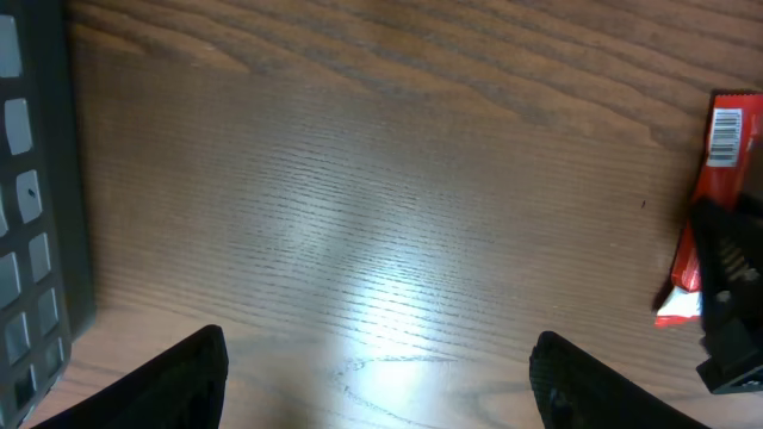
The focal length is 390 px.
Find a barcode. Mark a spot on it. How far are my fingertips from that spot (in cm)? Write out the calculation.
Where the fingertips would meet: at (380, 352), depth ~ 9.5 cm
Barcode: at (727, 117), depth ~ 22.3 cm
Forward = object depth - fingertip depth = 22.3 - 9.5 = 12.8 cm
Right of the fingertips ~ 20.0 cm
Down from the fingertips ~ -9.1 cm
Distance = sqrt(forward**2 + right**2 + down**2) = sqrt(12.8**2 + 20.0**2 + (-9.1)**2) = 25.4 cm
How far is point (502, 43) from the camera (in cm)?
21.5
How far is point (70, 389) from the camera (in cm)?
31.7
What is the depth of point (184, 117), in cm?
23.4
